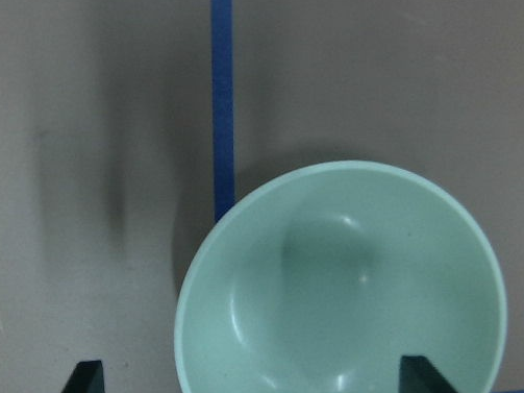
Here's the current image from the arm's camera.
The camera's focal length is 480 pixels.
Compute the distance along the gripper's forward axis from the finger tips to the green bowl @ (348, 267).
Projected onto the approach axis, the distance from the fingertips to the green bowl @ (348, 267) comes to 6.5 cm.
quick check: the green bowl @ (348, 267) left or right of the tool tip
Relative to the gripper, the green bowl @ (348, 267) is on the right.
